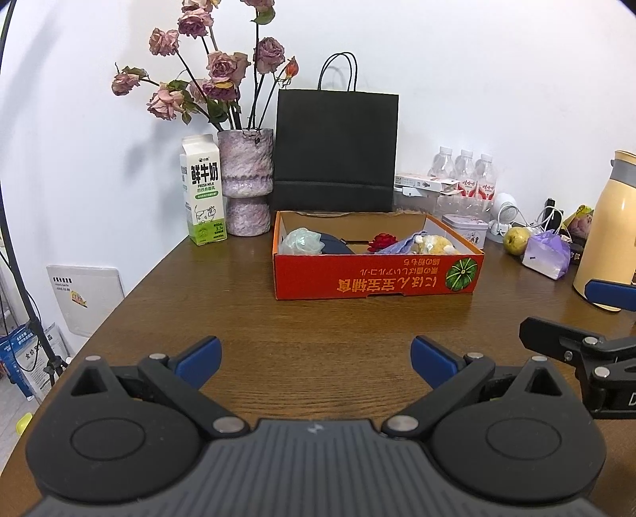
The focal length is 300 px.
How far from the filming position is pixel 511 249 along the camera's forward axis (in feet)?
1.98

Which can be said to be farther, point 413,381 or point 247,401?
point 413,381

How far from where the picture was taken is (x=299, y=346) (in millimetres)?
336

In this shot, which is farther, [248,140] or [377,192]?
[377,192]

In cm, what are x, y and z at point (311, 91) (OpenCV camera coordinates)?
(-0.9, -36.0, 54.0)

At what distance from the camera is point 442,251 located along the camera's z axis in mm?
420

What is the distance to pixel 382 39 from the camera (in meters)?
0.56

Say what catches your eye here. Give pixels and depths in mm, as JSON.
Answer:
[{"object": "wall", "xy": [477, 79], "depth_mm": 583}]

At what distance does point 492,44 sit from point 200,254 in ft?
3.03

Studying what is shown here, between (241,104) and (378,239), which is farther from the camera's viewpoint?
(241,104)

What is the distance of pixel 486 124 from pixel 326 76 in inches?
17.30

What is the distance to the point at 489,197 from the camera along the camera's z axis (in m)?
0.67

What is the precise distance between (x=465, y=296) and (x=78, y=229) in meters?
1.13

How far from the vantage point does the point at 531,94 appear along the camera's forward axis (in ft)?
1.89

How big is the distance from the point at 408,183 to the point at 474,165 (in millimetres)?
250

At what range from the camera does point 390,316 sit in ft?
1.29

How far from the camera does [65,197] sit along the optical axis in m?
0.73

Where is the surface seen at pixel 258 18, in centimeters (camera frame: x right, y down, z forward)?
(-9.4, -40.5, 35.6)
